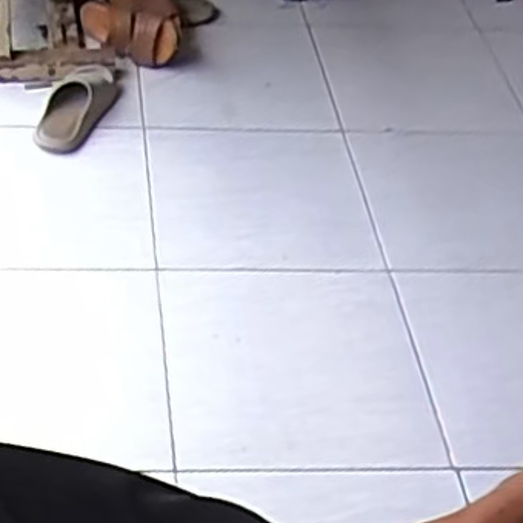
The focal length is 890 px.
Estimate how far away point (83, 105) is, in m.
1.69
